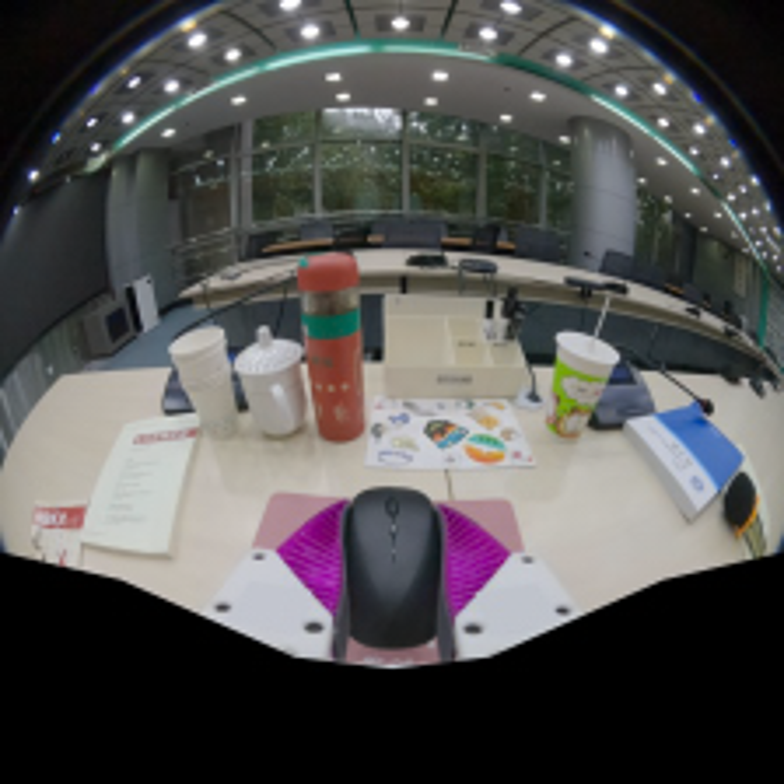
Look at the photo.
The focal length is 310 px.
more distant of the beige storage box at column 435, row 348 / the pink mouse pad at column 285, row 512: the beige storage box
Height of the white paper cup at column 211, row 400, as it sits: 9.0 centimetres
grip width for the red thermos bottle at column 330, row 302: 6.1 centimetres
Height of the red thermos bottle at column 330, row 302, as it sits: 21.9 centimetres
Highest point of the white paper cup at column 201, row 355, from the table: 14.2 centimetres
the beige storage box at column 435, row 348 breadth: 21.1 centimetres
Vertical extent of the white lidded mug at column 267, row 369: 12.0 centimetres
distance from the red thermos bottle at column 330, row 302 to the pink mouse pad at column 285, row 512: 22.1 centimetres
